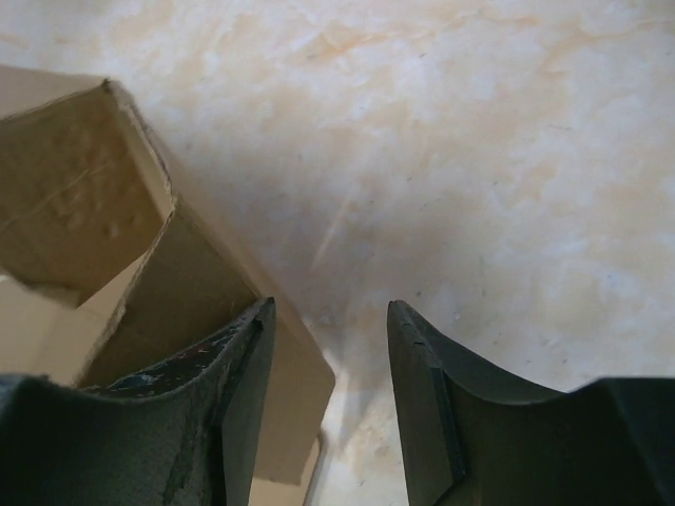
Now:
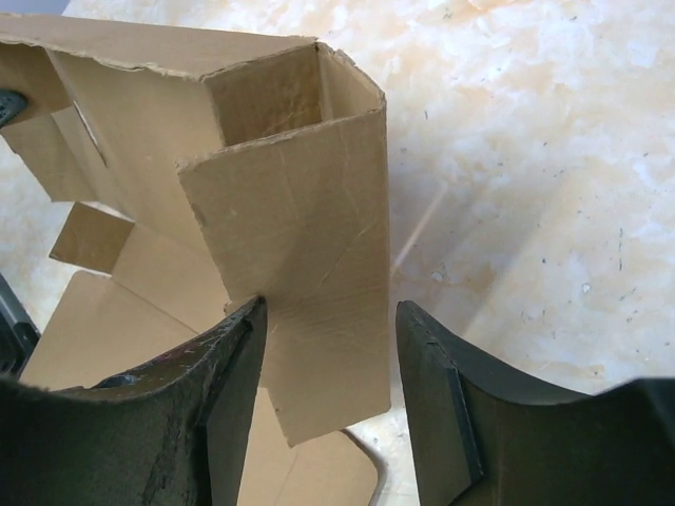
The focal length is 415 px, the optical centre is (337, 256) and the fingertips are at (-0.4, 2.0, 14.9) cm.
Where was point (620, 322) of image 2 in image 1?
[488, 345]
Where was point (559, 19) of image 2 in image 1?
[410, 56]
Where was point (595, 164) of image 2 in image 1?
[453, 196]
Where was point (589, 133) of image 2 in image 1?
[445, 166]
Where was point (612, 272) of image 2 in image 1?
[477, 299]
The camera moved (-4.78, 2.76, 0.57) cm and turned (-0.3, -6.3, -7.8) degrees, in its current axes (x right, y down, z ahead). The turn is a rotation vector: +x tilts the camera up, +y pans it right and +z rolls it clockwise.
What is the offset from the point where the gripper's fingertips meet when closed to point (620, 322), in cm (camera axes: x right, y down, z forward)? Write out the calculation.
Match in image 1: (488, 345)
Lens distortion: small
Without the rotation = (488, 345) rotated by (0.3, 6.3, 7.8) degrees = (527, 371)
Shift in x = 527 - 620 = -93 px
Pixels from centre = 527 - 337 = 190 px
Depth = (focal length * move right - pixels from centre * move ahead) / shift = (415 * (-4.78) - 190 * 0.57) / (-93) = (-1983.7 - 108.3) / (-93) = -2092 / (-93) = 22.5 cm
Right of the camera: about 15.6 cm
Down from the camera: about 3.6 cm
From the fingertips = (right, down, depth) - fingertips = (15.6, 3.6, 22.5) - (-0.4, 2.0, 14.9) = (16.0, 1.6, 7.6) cm
Would the fingertips close on that exact spot? no
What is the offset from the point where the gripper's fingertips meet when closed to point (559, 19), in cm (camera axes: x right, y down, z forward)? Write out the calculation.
Match in image 1: (410, 56)
Lens distortion: small
Without the rotation = (410, 56) rotated by (0.3, 6.3, 7.8) degrees = (486, 63)
Shift in x = 486 - 559 = -73 px
Pixels from centre = 486 - 337 = 149 px
Depth = (focal length * move right - pixels from centre * move ahead) / shift = (415 * (-4.78) - 149 * 0.57) / (-73) = (-1983.7 - 84.93) / (-73) = -2068.63 / (-73) = 28.3 cm
Right of the camera: about 15.4 cm
Down from the camera: about -16.5 cm
From the fingertips = (right, down, depth) - fingertips = (15.4, -16.5, 28.3) - (-0.4, 2.0, 14.9) = (15.8, -18.5, 13.4) cm
Would the fingertips close on that exact spot? no
